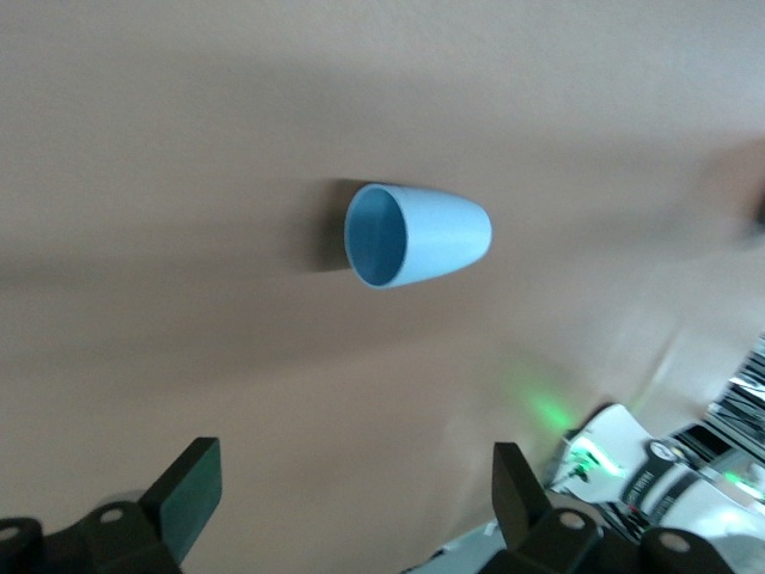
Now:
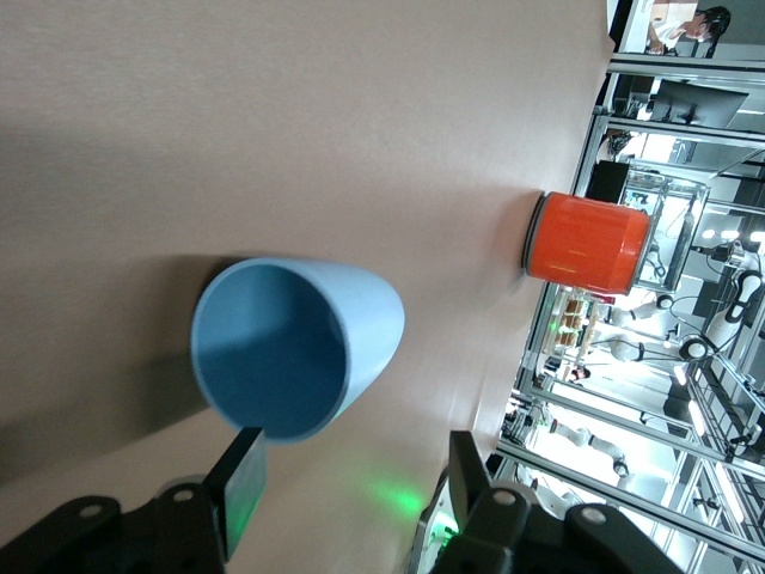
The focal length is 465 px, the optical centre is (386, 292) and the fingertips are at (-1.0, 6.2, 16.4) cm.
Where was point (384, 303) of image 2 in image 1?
[463, 222]
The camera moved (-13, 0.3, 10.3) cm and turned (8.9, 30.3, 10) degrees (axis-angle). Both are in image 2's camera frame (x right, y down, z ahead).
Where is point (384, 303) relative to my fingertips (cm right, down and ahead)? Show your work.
Match in image 1: (463, 222)
Lens distortion: small
Without the rotation = (463, 222) rotated by (-8.9, -30.3, -10) degrees = (202, 304)
Disparity in x = 202 - 384 = -182 px
Pixels from centre = 202 - 386 = -184 px
Depth = (focal length × move right - pixels from centre × move ahead) / disparity = (465 × (-13) - (-184) × 10.3) / (-182) = (-6045 - (-1895.2)) / (-182) = -4149.8 / (-182) = 22.8 cm
Right of the camera = (x - centre x) × depth / focal length = (384 - 386) × 22.8 / 465 = -0.1 cm
Down from the camera = (y - centre y) × depth / focal length = (303 - 292) × 22.8 / 465 = 0.5 cm
Offset = (right, down, depth) - fingertips = (-0.1, 0.5, 22.8) - (-1.0, 6.2, 16.4) = (0.9, -5.7, 6.4) cm
If I closed now, would that point be between the fingertips? no
